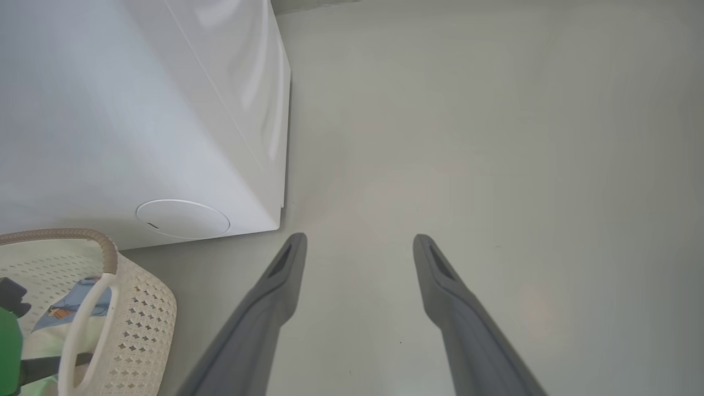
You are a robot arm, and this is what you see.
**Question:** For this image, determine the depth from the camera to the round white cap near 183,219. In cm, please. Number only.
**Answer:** 32.9

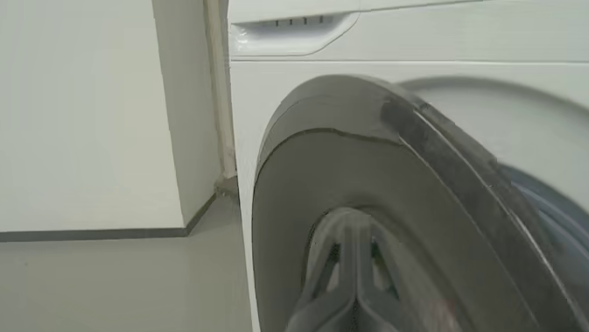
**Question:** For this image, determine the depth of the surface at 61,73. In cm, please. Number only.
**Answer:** 153.5

